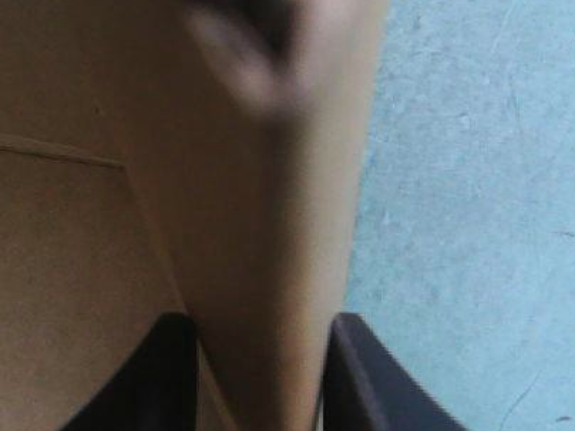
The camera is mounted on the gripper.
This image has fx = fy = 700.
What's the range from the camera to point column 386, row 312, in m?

0.228 m.

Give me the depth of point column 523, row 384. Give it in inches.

Roughly 8.8 in from the viewpoint.

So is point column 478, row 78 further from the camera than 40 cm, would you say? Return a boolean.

False

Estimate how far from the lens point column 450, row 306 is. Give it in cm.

22.8 cm or so.

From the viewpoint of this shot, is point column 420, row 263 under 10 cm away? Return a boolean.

False

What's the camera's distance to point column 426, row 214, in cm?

23.4 cm from the camera.

